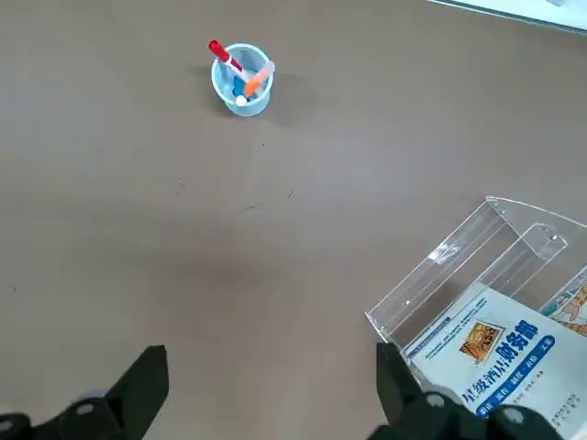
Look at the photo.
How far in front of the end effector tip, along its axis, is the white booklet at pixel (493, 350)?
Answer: The along-axis distance from the fingertips to the white booklet at pixel (493, 350) works out to 309 millimeters.
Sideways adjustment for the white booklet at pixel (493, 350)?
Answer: The left/right gap between the gripper fingers and the white booklet at pixel (493, 350) measures 279 millimeters right.
